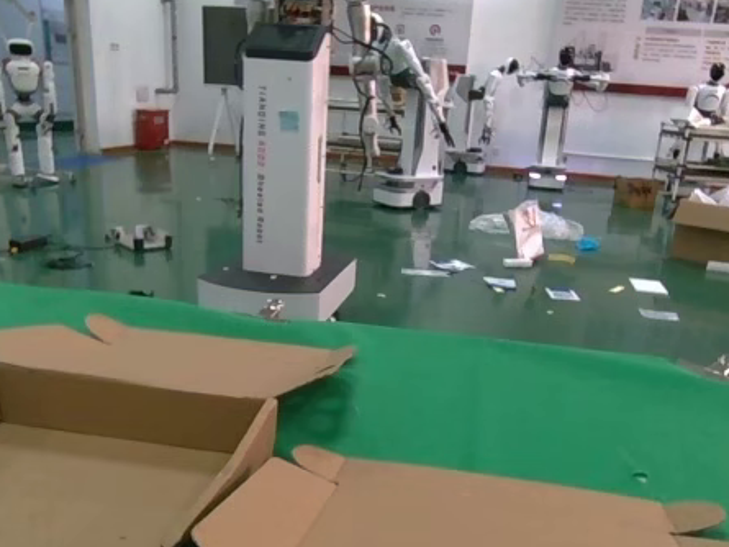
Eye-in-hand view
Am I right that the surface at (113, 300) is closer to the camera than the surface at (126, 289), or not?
Yes.
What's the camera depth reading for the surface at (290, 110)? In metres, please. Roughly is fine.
2.5
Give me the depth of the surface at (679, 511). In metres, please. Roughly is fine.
0.4
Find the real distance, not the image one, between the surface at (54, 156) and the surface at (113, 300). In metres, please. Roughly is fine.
6.6
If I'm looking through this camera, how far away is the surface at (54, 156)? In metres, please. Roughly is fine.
6.7
